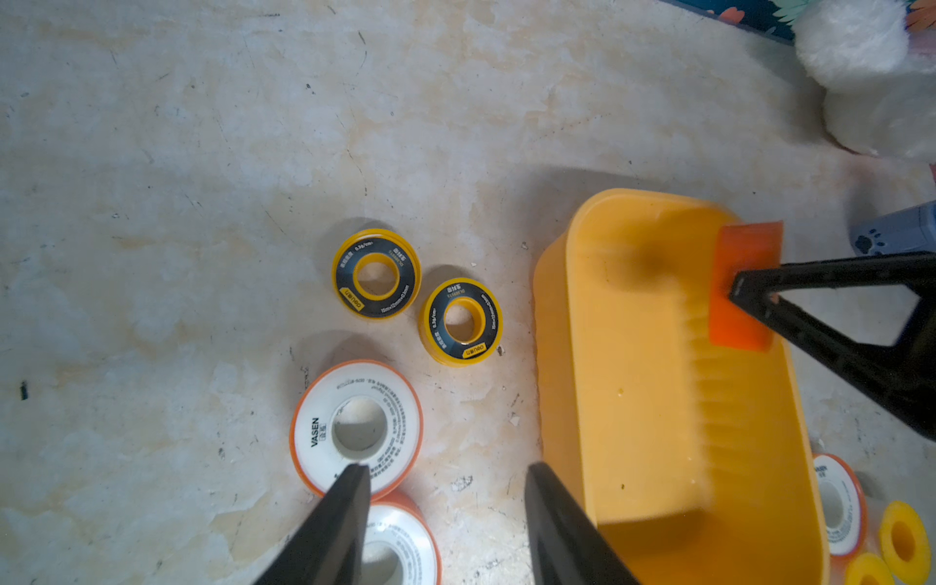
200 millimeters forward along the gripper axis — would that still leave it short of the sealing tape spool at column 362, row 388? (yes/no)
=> no
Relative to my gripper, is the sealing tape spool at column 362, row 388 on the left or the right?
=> left
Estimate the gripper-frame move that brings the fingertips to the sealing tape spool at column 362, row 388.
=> 54 millimeters to the left, then 44 millimeters down, then 83 millimeters forward
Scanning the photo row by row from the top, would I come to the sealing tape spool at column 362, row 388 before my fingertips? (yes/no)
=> yes
